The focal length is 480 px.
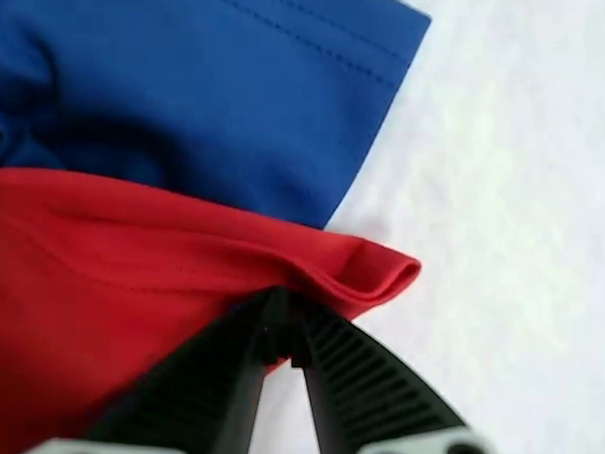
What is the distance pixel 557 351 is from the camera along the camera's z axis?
0.131 metres

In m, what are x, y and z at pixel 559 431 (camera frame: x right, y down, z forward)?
(0.072, 0.057, 0.133)

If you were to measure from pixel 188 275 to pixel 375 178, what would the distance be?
0.184 ft

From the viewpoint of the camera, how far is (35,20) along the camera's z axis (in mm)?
112

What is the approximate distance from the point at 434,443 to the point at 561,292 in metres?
0.076

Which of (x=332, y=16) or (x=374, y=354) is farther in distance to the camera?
(x=332, y=16)

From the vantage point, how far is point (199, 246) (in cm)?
12.0

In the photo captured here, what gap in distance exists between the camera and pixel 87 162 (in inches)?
4.76

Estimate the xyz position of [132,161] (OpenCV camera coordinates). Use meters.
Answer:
(-0.042, -0.016, 0.120)

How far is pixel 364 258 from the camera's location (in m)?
0.127

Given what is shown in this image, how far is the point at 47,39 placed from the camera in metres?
0.112

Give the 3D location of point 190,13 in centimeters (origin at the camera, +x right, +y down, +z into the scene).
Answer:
(-2.7, -5.1, 11.7)

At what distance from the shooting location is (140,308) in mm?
123

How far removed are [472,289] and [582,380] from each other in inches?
1.55

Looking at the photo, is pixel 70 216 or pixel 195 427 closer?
pixel 195 427

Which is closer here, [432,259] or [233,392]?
[233,392]

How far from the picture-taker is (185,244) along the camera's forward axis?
12.1 cm

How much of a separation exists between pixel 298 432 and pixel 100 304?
0.067m

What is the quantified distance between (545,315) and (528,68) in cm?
6.6

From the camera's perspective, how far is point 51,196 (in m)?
0.115

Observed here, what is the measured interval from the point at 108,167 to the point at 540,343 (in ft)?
0.405
